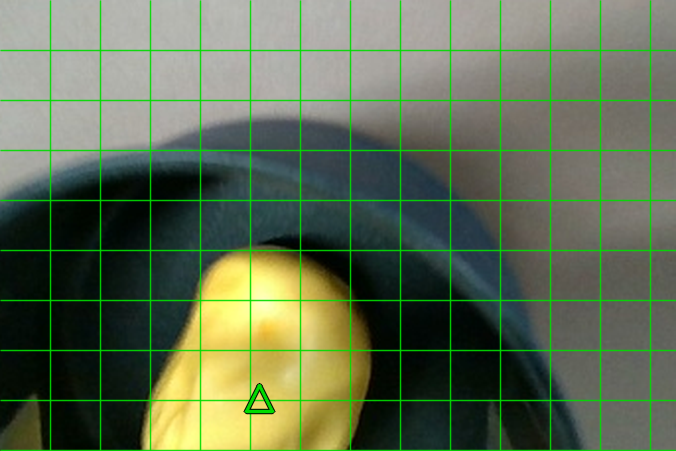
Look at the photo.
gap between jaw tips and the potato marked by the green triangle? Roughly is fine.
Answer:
25 mm
